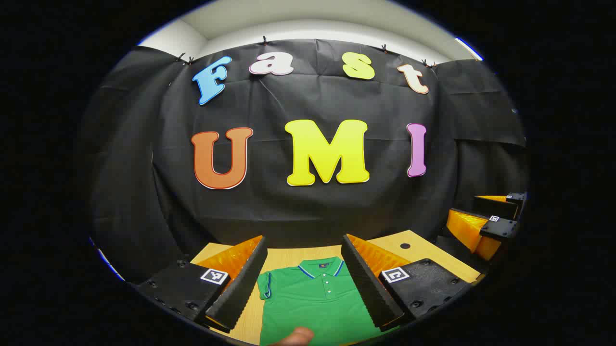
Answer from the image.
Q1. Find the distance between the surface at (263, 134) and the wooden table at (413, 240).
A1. approximately 922 mm

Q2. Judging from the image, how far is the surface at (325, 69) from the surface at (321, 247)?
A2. approximately 979 mm

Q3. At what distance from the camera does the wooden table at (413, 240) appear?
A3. approximately 576 mm

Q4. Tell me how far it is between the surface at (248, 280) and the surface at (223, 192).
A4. approximately 601 mm

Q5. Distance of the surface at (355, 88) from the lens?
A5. approximately 608 mm

